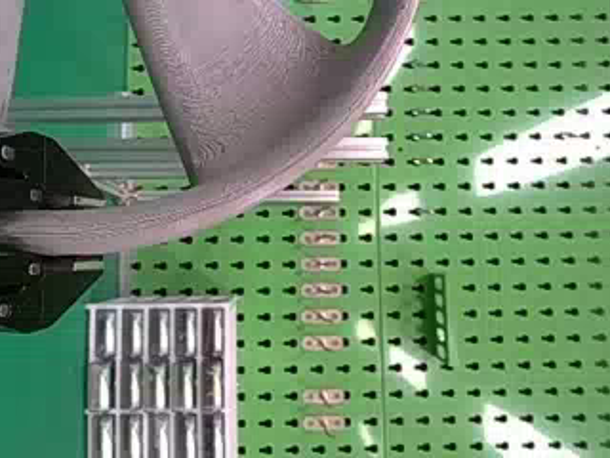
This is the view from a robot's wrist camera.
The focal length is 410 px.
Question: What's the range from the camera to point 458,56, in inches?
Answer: roughly 33.7 in

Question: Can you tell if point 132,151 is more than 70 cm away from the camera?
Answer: no

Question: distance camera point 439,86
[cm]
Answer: roughly 84.8 cm

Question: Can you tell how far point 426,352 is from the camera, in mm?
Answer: roughly 797 mm

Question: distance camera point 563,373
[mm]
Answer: roughly 814 mm

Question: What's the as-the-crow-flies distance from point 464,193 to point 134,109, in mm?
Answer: roughly 656 mm

